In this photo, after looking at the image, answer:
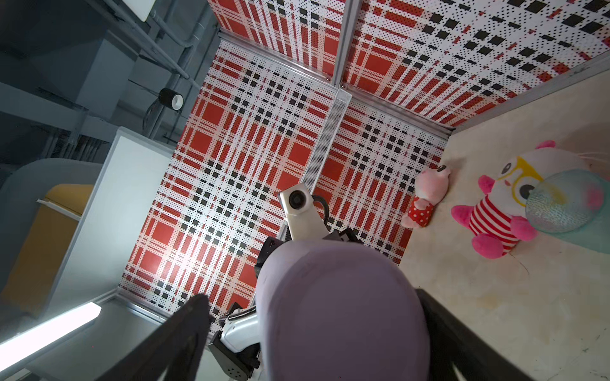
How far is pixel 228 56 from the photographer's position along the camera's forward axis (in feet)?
2.74

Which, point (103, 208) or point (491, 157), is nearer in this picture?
point (491, 157)

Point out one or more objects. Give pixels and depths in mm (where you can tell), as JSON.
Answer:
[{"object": "teal cup", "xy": [561, 201]}, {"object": "plush penguin", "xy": [501, 211], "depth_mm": 364}]

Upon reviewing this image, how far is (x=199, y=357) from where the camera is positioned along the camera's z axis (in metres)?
0.09

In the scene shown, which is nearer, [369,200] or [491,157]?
[491,157]

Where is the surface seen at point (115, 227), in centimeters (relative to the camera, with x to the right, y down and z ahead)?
(-76.9, 15.2, 85.5)

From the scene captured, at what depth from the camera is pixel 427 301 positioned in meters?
0.09

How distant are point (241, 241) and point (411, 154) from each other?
2.382ft

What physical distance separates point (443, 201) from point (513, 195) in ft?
1.05

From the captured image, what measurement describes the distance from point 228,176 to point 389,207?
2.065 ft

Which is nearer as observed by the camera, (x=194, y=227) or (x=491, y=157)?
(x=491, y=157)

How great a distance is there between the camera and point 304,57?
76.3 centimetres

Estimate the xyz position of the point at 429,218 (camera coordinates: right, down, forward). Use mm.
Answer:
(376, 90, 659)

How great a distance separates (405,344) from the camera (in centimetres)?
7.6

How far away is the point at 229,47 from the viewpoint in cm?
83.5

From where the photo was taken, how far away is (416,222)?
2.133 ft

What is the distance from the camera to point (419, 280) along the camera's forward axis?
0.60 meters

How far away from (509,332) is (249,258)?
719 mm
